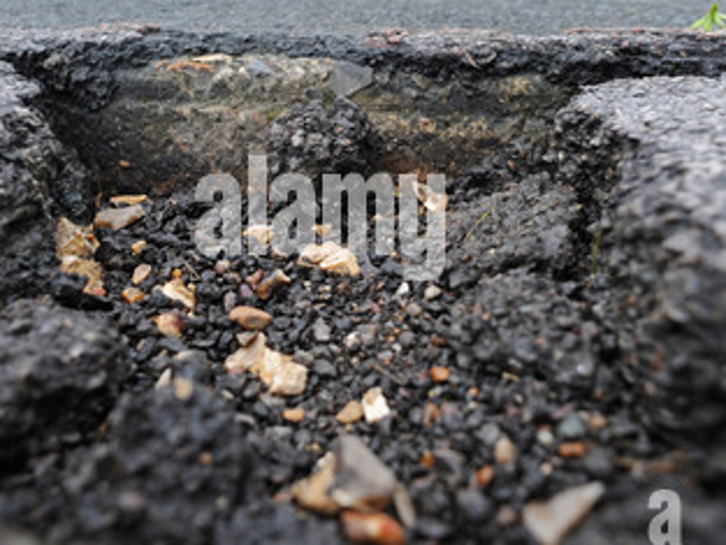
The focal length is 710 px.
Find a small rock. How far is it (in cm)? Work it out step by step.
Position in the image: (270, 367)
Opposite edges: (237, 351), (305, 388)
Size in the image = sqrt((305 - 237)**2 + (388 - 351)**2) = 77 px
Physical size ~ 2.5 cm
Depth = focal length * physical size / size in the image = 710 * 2.5 / 77 = 23.1 cm
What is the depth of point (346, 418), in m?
0.216
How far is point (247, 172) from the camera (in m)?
0.296
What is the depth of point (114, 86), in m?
0.298
